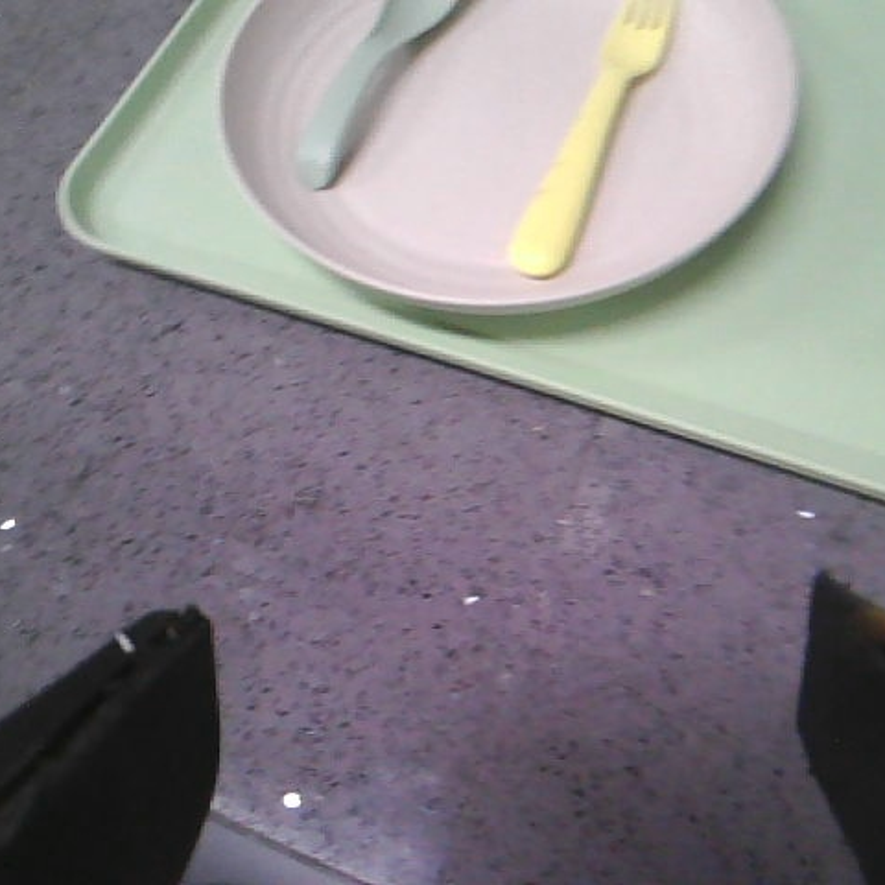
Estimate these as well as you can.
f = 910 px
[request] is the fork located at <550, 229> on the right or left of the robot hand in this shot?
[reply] right
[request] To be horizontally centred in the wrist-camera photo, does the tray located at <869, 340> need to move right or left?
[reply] left
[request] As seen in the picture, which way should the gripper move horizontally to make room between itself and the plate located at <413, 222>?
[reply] right
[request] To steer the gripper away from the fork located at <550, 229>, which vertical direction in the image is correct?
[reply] down
